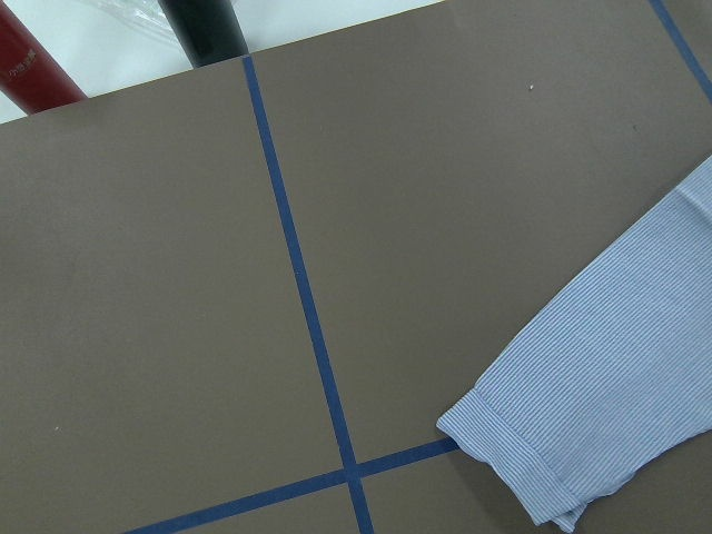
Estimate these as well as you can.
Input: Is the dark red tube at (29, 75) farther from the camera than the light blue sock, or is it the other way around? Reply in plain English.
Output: The dark red tube lies farther out.
